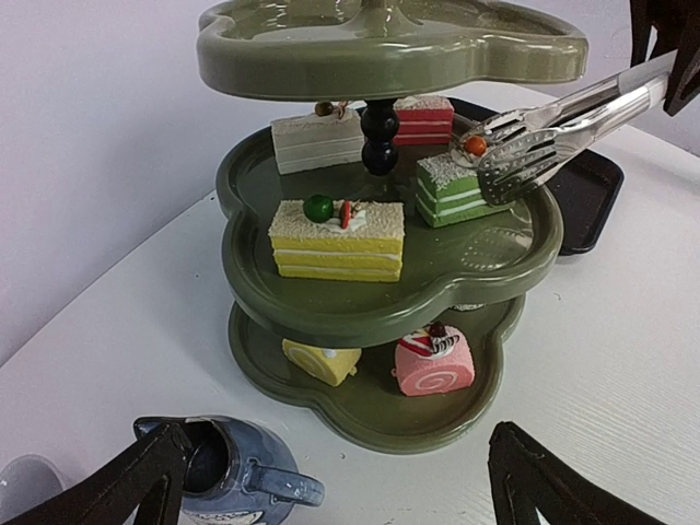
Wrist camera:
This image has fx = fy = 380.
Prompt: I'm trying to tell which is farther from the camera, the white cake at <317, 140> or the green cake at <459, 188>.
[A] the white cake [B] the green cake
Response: A

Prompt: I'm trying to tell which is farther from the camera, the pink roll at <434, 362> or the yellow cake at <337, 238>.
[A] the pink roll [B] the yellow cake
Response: A

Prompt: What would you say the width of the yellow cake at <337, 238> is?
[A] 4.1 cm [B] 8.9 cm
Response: A

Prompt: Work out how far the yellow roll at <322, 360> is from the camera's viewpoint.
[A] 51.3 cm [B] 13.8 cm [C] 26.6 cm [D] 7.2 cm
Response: C

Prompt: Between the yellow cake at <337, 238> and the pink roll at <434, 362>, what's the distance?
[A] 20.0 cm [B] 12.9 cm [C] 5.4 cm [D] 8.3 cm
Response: B

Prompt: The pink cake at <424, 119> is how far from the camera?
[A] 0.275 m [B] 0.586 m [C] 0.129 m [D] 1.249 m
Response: A

